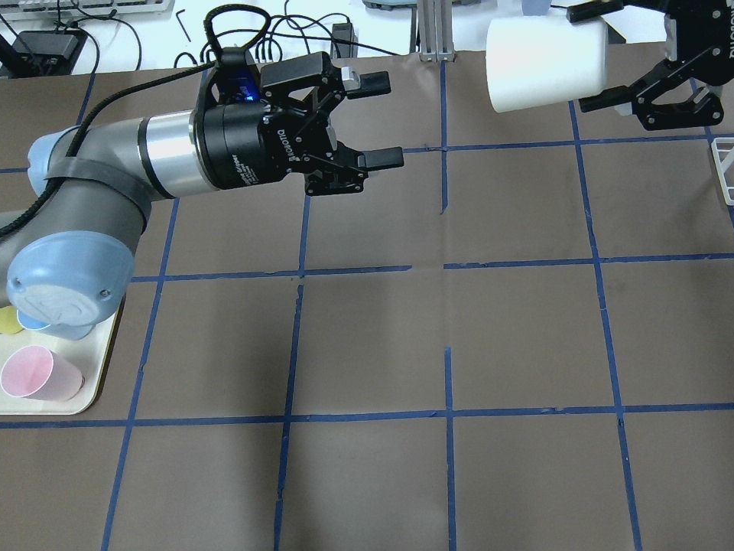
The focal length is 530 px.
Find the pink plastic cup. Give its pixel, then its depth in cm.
(31, 371), 80.7 cm
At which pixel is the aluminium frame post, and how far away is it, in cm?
(436, 17), 97.3 cm
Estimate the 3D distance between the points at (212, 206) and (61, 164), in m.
0.522
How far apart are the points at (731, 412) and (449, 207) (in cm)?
53.6
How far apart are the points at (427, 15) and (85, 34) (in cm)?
88.7
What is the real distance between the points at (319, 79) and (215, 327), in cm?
56.0
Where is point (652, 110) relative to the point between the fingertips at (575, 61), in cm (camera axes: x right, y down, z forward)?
6.3, 3.5, 0.8
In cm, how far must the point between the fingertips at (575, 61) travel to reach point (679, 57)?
7.4
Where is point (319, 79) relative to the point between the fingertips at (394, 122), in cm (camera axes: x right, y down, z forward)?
-5.5, -1.5, -6.7
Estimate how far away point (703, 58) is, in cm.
38.3
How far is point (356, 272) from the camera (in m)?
0.888
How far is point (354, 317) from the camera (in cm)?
85.9
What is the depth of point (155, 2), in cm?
127.9
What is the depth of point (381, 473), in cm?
75.6
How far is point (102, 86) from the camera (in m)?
1.094
